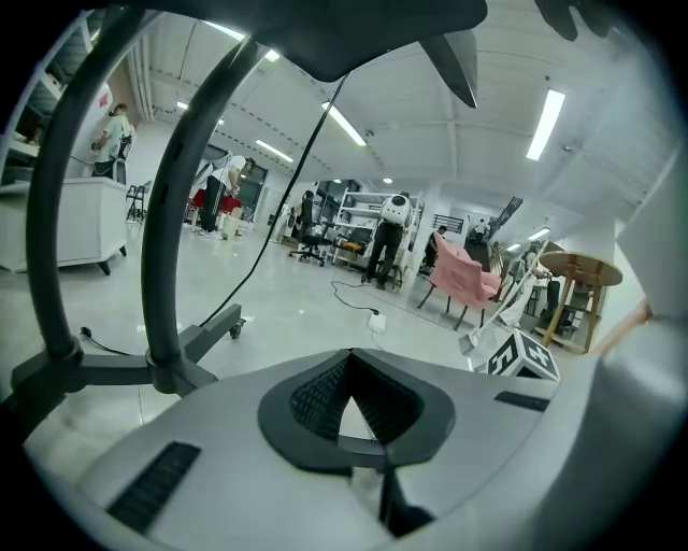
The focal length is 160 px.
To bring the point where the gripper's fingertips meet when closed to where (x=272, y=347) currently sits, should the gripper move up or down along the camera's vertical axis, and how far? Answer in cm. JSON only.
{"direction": "down", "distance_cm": 19.9}

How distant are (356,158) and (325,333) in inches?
175.58

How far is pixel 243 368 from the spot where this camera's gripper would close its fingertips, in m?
0.425

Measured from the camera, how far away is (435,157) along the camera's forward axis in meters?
2.744

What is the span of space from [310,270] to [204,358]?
5.734 ft

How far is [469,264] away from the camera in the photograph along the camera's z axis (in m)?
1.212

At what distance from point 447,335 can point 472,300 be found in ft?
1.686

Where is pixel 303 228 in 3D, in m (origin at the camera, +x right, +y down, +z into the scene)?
(-0.681, -0.696, 2.556)

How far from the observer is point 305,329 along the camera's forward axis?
664 millimetres

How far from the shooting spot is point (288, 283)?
4.022ft

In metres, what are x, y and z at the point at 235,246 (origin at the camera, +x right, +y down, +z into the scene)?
(-1.560, -0.347, 2.050)

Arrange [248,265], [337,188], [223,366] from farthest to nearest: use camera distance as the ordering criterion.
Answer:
[337,188] > [248,265] > [223,366]

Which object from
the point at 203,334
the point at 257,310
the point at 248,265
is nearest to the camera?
the point at 203,334

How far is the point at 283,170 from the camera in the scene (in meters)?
4.714

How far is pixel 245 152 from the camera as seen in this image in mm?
3869

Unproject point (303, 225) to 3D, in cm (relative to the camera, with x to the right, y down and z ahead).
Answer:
(-68.3, -75.0, 255.6)

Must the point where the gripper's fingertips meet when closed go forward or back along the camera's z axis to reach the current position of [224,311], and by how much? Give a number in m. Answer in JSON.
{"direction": "forward", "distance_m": 0.270}

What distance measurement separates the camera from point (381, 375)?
7.5 cm

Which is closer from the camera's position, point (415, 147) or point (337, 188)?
point (415, 147)

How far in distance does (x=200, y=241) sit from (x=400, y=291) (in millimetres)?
2942

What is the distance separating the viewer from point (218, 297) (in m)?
0.656

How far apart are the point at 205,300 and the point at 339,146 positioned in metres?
4.288

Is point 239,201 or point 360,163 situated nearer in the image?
point 239,201

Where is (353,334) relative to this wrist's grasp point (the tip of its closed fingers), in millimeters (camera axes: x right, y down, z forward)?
(28, 248, 638)

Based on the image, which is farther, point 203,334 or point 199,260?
point 199,260

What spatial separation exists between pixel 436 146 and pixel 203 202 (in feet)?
14.309

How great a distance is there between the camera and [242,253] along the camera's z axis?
5.819ft
